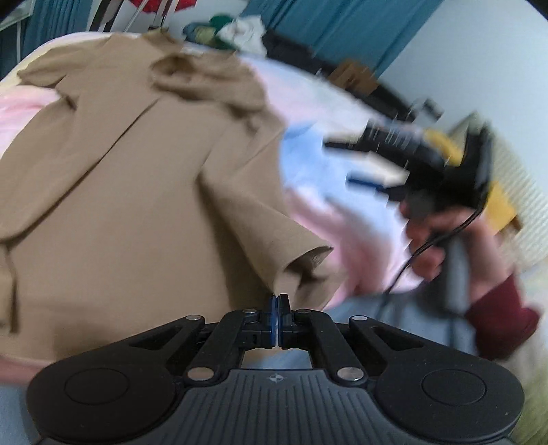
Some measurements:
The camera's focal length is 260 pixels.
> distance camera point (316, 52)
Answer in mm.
Approximately 1602 millimetres
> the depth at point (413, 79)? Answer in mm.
Approximately 1580 millimetres
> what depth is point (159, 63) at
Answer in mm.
Approximately 365 millimetres
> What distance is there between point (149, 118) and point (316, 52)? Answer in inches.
Approximately 75.6 inches
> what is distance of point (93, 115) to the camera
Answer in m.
Approximately 0.228 metres
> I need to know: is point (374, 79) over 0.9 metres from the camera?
Yes
